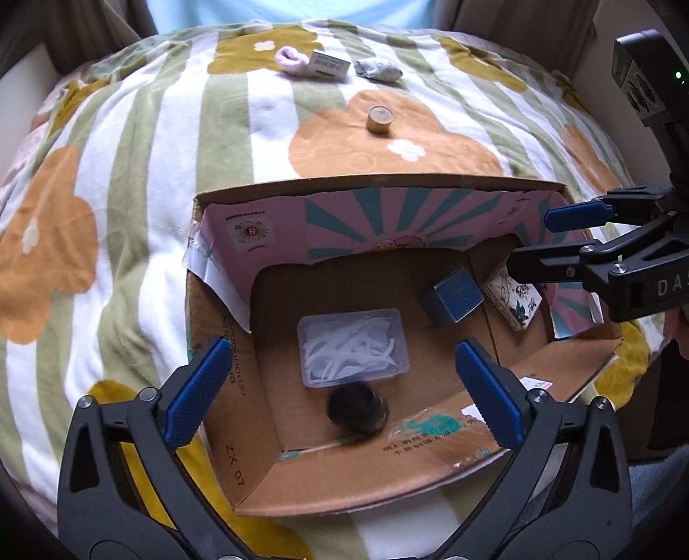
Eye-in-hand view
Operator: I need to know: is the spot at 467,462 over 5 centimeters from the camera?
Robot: Yes.
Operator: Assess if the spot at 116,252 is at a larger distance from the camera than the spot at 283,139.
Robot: No.
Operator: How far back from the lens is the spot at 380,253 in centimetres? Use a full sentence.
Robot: From where the picture was taken, the spot at 380,253 is about 23.9 centimeters away.
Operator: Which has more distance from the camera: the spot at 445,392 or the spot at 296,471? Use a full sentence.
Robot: Comparing the spot at 296,471 with the spot at 445,392, the object at greater depth is the spot at 445,392.
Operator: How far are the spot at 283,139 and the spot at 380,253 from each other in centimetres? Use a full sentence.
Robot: The distance separating the spot at 283,139 and the spot at 380,253 is roughly 20.0 centimeters.
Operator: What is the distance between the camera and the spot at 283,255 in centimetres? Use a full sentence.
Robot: The camera sees the spot at 283,255 at a depth of 20.6 centimeters.
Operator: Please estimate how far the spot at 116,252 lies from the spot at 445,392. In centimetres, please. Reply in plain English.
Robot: Straight-line distance, the spot at 116,252 to the spot at 445,392: 37.3 centimeters.
